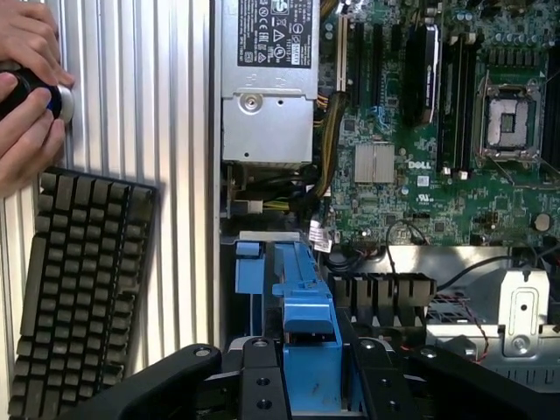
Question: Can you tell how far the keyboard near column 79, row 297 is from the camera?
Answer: roughly 38.1cm

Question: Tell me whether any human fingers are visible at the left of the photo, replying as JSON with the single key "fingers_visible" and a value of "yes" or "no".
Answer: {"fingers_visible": "yes"}

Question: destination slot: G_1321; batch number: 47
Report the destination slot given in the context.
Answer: The destination slot is G_1321.

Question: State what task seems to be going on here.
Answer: A robot gripper seems to be handling a blue part inside an opened computer.

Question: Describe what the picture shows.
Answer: An opened computer with a green circuit board sits on a ridged metallic surface beside a black keyboard, with a black gripper at a blue part and a person's hands at the left.

